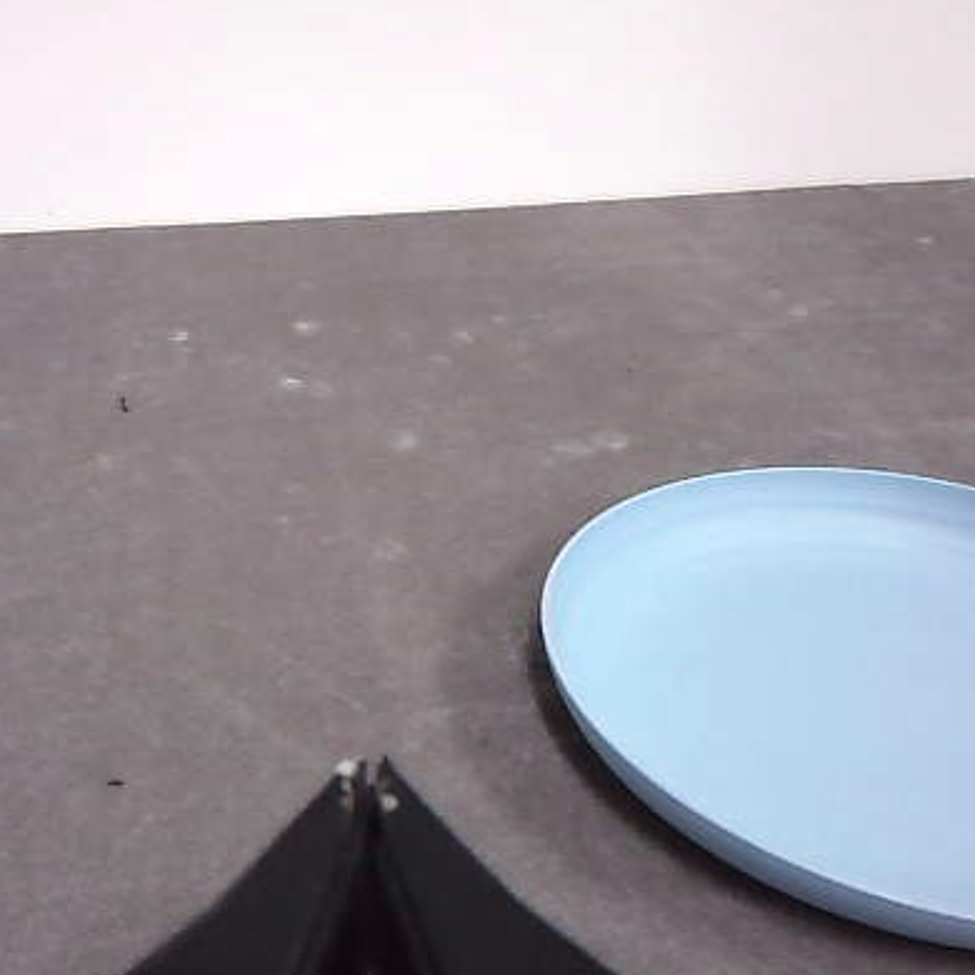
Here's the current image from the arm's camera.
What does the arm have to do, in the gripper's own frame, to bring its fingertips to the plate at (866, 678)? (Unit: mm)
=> right: 146 millimetres / down: 74 millimetres / forward: 187 millimetres
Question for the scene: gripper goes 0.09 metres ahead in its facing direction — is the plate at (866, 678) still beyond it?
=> yes
